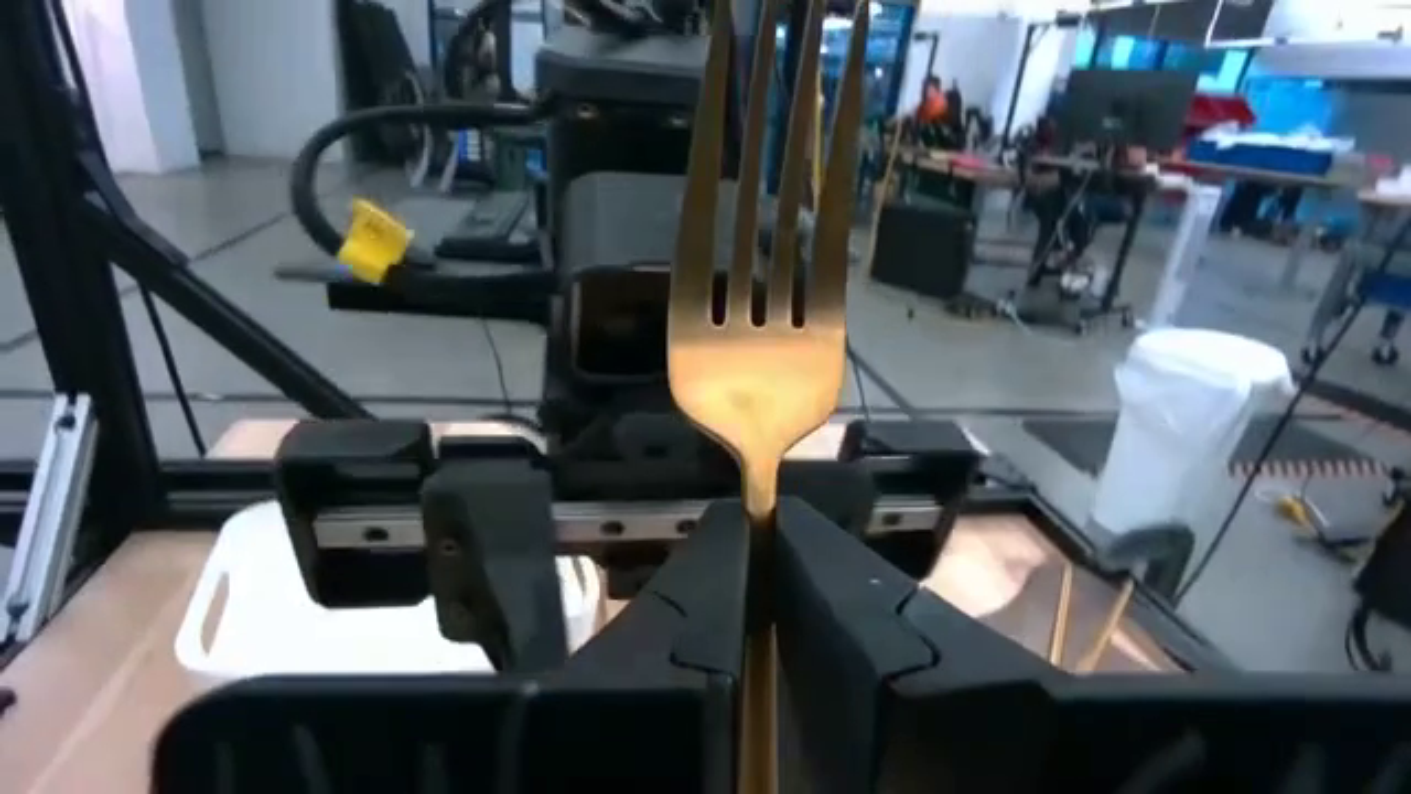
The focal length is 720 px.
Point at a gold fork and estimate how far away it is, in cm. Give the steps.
Position in the image: (757, 373)
Edge pixels: (672, 388), (837, 400)
Size in pixels = √((837 − 672)² + (400 − 388)²) = 165 px
True size ≈ 2.5 cm
Depth = focal length × true size / size in pixels = 720 × 2.5 / 165 = 10.9 cm
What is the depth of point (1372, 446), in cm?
303.3
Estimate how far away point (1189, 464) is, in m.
1.942
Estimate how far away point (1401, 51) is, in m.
4.086
